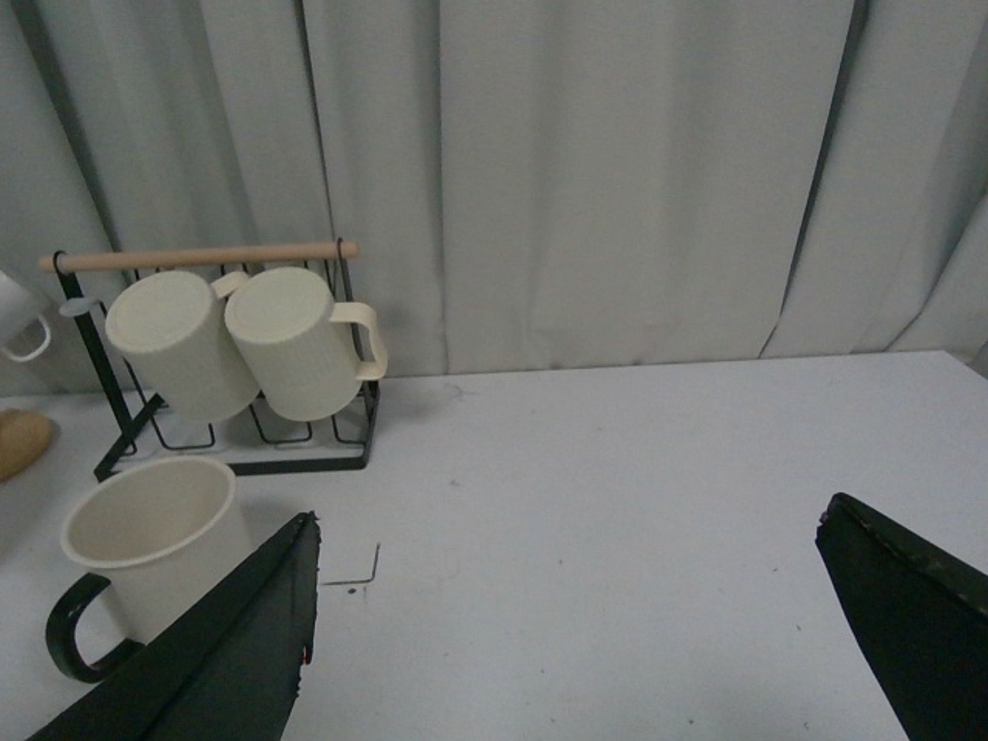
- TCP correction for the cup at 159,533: Left 23 cm, down 23 cm
